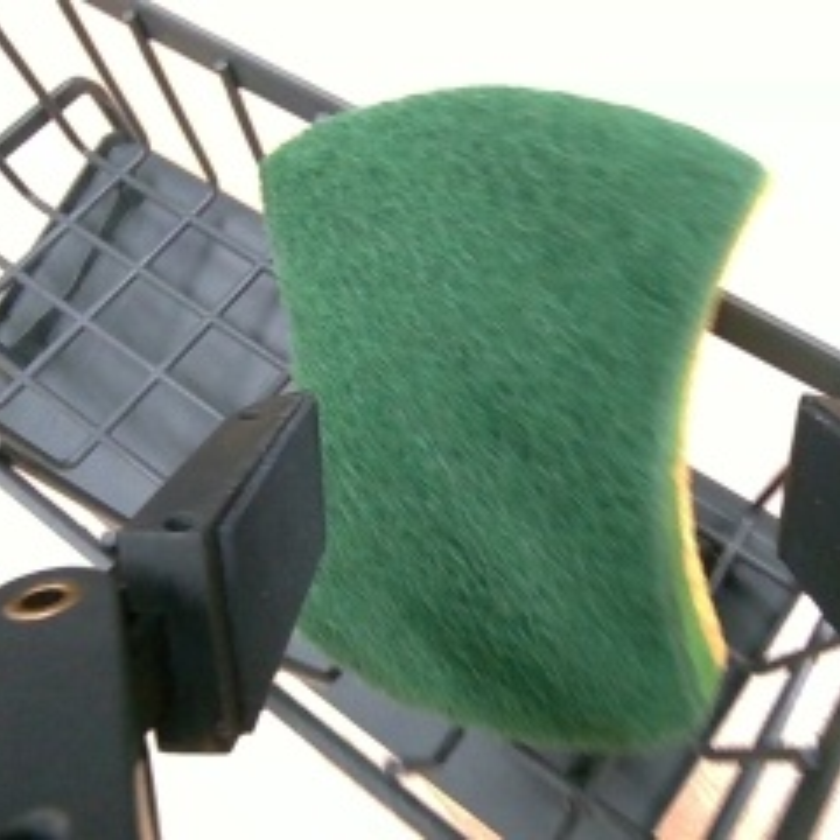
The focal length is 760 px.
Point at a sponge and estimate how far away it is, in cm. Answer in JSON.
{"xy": [505, 404], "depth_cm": 11.2}
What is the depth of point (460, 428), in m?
0.11
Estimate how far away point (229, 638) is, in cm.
6.7
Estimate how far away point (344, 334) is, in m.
0.12
